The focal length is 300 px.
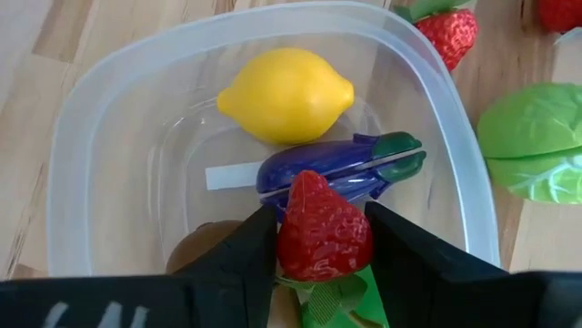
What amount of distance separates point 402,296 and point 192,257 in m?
0.077

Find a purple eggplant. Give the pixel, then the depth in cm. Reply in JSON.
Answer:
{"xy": [341, 166], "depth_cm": 11.8}

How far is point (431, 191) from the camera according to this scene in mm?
148

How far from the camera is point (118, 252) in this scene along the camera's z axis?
0.166m

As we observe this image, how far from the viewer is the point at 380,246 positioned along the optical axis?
87 millimetres

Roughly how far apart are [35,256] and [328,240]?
0.619 feet

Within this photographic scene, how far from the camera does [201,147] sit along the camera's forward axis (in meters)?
0.165

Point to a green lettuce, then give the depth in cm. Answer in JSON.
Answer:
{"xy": [533, 137], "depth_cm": 11.3}

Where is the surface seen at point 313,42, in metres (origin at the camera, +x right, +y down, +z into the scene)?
(0.009, -0.067, 0.162)

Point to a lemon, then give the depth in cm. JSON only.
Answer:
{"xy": [285, 96], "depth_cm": 12.1}

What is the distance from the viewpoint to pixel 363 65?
15.7cm

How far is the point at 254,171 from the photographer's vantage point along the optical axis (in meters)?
0.160

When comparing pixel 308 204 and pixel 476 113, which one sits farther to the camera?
pixel 476 113

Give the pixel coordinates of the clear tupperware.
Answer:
(110,82)

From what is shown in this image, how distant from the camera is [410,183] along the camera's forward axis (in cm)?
15.0

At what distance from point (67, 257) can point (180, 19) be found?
6.05 inches

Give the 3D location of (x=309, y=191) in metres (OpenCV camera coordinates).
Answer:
(0.004, 0.008, 0.092)

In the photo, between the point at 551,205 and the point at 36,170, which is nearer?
the point at 551,205

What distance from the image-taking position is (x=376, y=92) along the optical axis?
155 millimetres

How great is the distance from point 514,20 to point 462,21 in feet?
0.151

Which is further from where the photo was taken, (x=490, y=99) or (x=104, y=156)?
(x=104, y=156)
